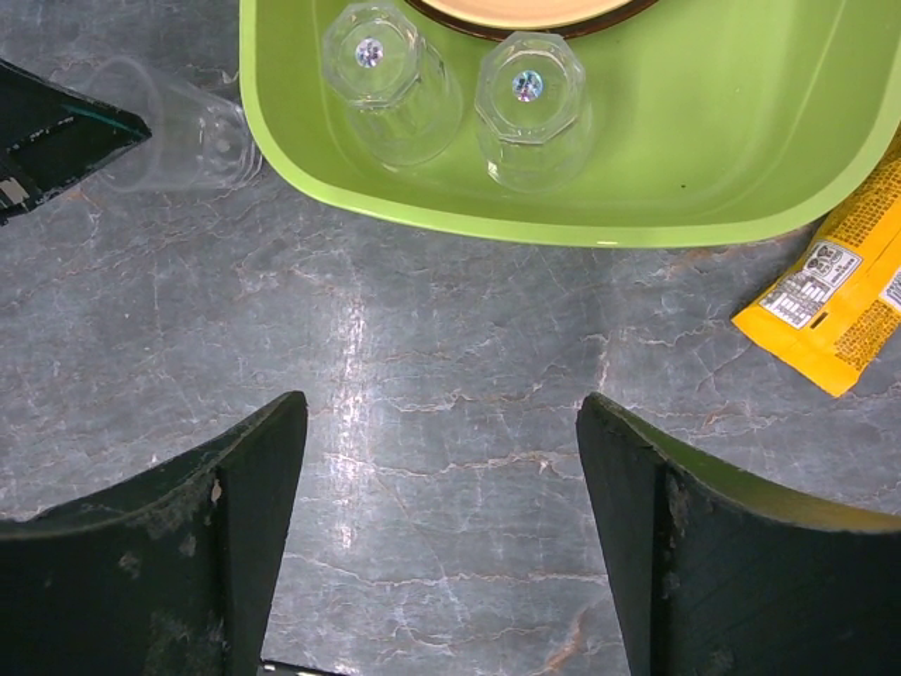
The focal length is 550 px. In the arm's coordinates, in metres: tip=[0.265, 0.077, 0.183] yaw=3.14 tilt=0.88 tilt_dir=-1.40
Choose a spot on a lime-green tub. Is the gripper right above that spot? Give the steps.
Lime-green tub: at (746, 111)
Spot straight below the gripper: (501, 362)
Error right in the picture: about 0.129 m
Error up in the picture: about 0.130 m
Picture right, in the arm's axes = (cos(yaw), sin(yaw)) = (cos(3.14), sin(3.14)) = (-1.000, 0.002)
Picture up, in the arm's axes = (-sin(yaw), cos(yaw)) = (-0.002, -1.000)
Move = error right * picture right + error up * picture up = 0.129 * (-1.000, 0.002) + 0.130 * (-0.002, -1.000) = (-0.129, -0.130) m
Goal = tip + move = (0.265, 0.077) + (-0.129, -0.130) = (0.136, -0.053) m
Distance to move = sqrt((-0.129)^2 + (-0.130)^2) = 0.183 m
Lined up (within 0.02 m)? 0.183 >= 0.02, so no
